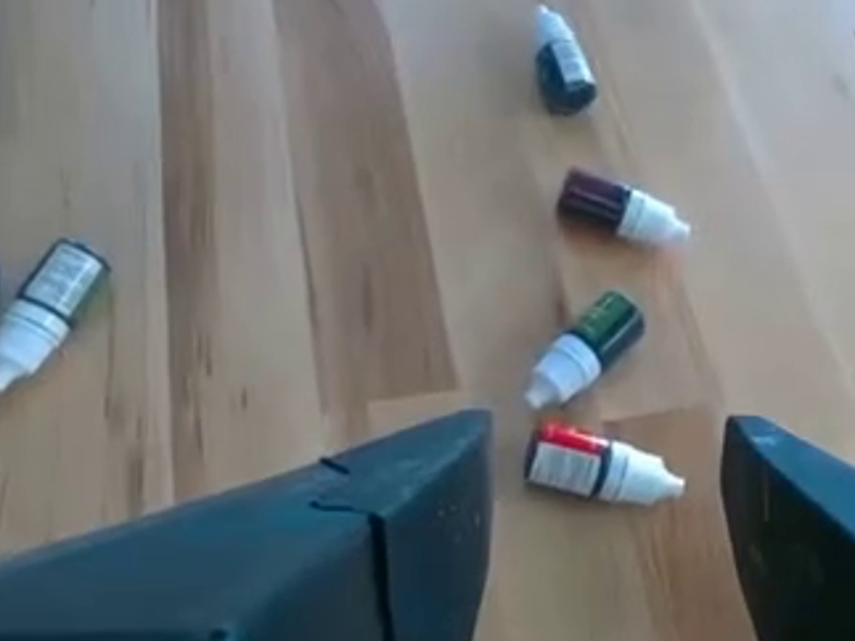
[request] Along the gripper's forward direction, how far do the fingertips have left to the red bottle at x=604, y=462? Measure in cm.
[reply] Approx. 12.9 cm.
[request] Looking through the gripper camera, what's the vertical distance between the gripper's aim line and the red bottle at x=604, y=462? Measure in cm.
[reply] Looks like 8.0 cm down.
